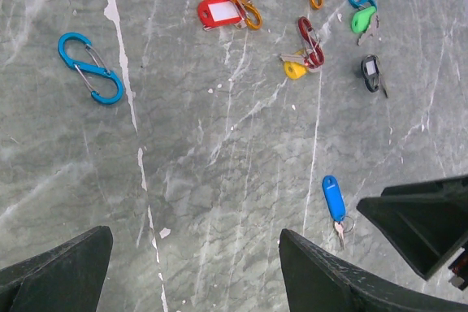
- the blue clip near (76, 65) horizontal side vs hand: left
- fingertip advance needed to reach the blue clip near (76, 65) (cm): 11
